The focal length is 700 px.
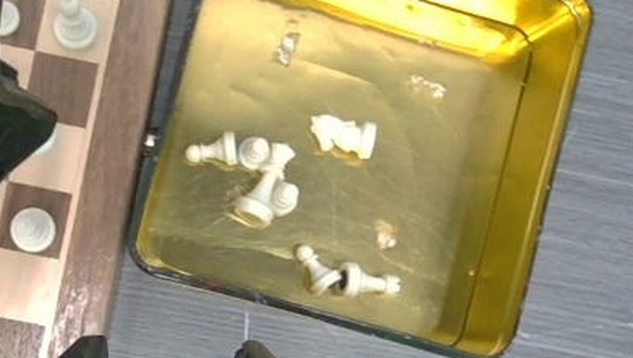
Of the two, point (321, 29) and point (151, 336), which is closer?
point (151, 336)

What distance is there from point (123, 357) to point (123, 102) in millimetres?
122

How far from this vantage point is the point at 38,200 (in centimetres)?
30.2

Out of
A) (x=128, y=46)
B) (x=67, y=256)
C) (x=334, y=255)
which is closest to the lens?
(x=67, y=256)

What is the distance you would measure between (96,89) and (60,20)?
3.4cm

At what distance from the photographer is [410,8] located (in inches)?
14.94

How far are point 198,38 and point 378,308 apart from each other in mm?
160

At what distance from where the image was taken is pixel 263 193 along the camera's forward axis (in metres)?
0.338

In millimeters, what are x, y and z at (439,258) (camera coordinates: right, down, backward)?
(59, 40, -365)

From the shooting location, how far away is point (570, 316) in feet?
1.252

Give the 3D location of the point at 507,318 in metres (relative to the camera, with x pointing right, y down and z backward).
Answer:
(0.082, 0.062, -0.324)

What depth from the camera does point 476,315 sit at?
1.161 ft

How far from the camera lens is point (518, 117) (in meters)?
0.383

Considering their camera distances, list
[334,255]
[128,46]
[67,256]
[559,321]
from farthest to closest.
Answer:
[559,321] > [334,255] > [128,46] > [67,256]

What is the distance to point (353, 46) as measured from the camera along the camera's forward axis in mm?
371

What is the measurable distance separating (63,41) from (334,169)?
143 mm

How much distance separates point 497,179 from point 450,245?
0.137 ft

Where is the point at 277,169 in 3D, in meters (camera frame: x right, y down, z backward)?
(-0.020, -0.004, -0.342)

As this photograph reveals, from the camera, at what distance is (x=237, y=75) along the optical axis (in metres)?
0.354

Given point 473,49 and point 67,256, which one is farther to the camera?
point 473,49

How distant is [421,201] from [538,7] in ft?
0.340

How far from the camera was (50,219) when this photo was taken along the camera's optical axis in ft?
0.976

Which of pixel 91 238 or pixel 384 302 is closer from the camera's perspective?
pixel 91 238
